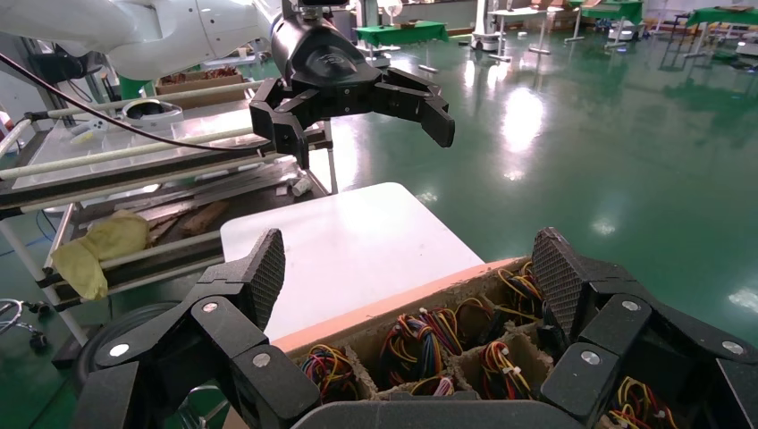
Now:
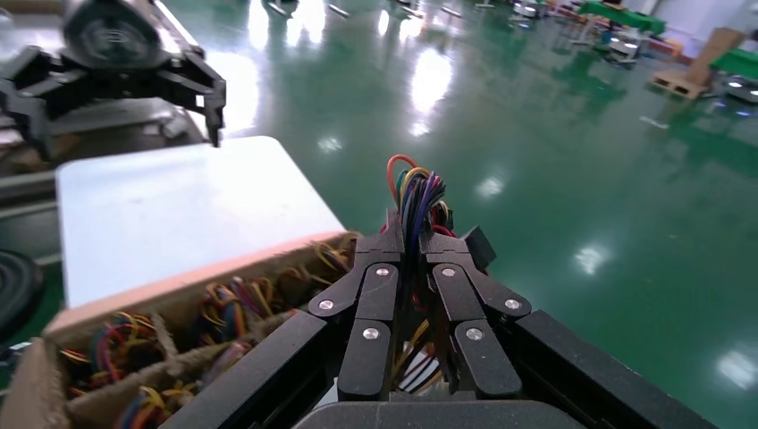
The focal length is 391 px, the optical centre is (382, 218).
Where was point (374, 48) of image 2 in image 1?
[465, 97]
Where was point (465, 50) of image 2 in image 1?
[558, 85]
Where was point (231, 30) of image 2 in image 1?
hidden
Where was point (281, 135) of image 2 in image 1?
hidden
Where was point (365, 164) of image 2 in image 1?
[474, 206]
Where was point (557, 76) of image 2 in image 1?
[671, 95]
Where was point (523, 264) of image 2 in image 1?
[679, 302]
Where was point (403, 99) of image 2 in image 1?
[497, 140]
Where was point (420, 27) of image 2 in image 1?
[506, 70]
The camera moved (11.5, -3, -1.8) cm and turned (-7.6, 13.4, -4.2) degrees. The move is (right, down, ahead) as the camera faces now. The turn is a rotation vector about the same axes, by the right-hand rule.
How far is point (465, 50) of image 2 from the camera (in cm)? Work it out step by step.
Match in image 1: (558, 85)
Lens distortion: small
Without the rotation = (558, 85) rotated by (7.6, -13.4, 4.2) degrees = (473, 47)
Disparity in x = 473 - 465 = 8 px, too small to triangulate
Depth ≈ 447.3 cm
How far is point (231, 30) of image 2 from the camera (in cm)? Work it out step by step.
Match in image 1: hidden, so can't triangulate
Depth ≈ 366.7 cm
